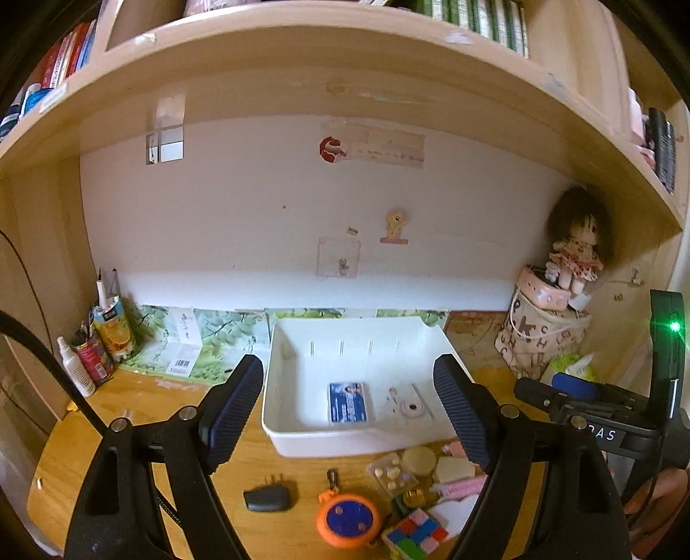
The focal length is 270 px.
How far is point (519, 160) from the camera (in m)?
0.382
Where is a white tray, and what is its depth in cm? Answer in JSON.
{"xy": [358, 440], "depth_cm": 29.4}
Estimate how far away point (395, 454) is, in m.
0.311
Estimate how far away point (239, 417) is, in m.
0.083
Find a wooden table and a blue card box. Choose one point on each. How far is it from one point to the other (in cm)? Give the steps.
Wooden table: pixel (142, 414), depth ≈ 31.9 cm
Blue card box: pixel (349, 402), depth ≈ 38.1 cm
Difference in the image plane ≈ 36.3 cm
Depth difference = 38.1 − 31.9 = 6.2 cm
Straight-line distance = √(difference in the image plane² + depth difference²) = √(36.3² + 6.2²) = 36.8 cm
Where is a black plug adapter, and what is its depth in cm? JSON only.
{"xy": [267, 499], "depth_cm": 23.6}
